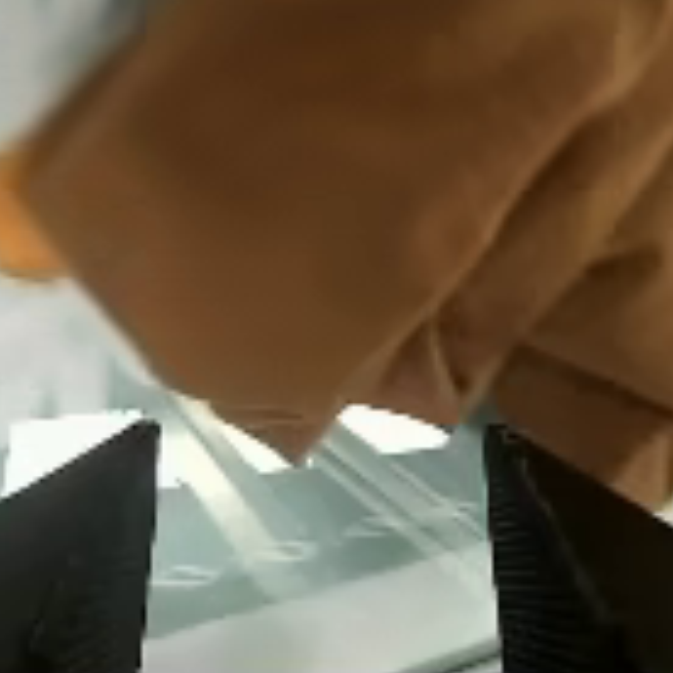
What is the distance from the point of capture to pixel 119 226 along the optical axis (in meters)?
0.271

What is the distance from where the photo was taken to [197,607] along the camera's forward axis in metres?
0.341

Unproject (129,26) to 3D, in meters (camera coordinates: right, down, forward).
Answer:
(-0.047, -0.071, 0.265)

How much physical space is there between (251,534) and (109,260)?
104 millimetres

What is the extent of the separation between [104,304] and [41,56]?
0.064 meters

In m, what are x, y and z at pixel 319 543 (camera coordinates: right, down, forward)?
(-0.005, 0.063, 0.362)

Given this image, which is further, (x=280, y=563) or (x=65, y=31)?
(x=280, y=563)

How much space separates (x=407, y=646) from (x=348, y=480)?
0.080 metres

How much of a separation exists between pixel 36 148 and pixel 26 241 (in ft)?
0.071

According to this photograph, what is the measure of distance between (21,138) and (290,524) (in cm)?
14.7

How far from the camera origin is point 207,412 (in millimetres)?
319

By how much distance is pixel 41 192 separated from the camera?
0.872 feet

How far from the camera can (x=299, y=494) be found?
350 mm

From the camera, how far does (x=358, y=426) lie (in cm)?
35.4

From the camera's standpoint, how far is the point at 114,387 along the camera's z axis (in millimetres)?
296

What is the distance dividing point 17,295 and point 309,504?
0.397 feet

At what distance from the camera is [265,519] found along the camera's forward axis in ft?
1.130

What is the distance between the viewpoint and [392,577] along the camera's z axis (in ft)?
1.273

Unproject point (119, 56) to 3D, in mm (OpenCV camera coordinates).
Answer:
(-50, -64, 266)

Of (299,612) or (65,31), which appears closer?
(65,31)
